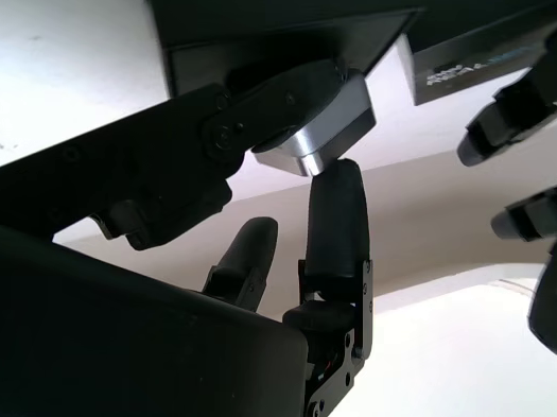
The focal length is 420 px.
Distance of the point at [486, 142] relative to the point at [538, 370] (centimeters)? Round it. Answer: 115 cm
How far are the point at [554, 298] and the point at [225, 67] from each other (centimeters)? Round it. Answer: 15 cm
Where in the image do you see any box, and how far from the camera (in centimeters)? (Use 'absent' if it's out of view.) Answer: [276, 14], 13 cm
